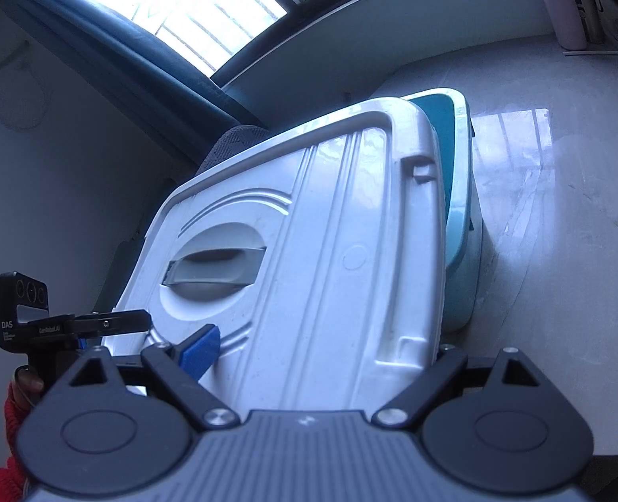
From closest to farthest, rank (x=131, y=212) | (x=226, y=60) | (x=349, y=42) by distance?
(x=349, y=42), (x=226, y=60), (x=131, y=212)

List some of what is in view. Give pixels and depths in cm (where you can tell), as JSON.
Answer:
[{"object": "pale glossy floor", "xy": [548, 232], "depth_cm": 25.7}, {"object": "teal plastic bin", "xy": [461, 216]}]

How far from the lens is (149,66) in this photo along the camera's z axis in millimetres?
821

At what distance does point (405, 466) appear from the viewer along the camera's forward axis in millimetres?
39

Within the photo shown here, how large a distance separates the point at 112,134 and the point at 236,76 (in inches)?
33.80

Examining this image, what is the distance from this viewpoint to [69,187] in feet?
3.72

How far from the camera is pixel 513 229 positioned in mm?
292

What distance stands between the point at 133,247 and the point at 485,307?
57.80 inches

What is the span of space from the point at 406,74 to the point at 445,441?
831 mm

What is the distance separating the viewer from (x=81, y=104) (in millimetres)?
1104

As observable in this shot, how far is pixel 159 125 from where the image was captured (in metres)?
1.03

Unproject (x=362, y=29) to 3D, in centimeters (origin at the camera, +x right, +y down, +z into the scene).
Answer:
(15.0, -62.5, 64.8)

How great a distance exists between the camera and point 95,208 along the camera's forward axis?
124.3 cm

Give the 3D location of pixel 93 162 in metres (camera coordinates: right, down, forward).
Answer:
(-1.152, -0.489, 1.220)

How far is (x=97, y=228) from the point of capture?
1248 millimetres

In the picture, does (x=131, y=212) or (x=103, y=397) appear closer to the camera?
(x=103, y=397)

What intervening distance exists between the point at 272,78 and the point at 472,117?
744 millimetres

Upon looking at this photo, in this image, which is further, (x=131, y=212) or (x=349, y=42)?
(x=131, y=212)
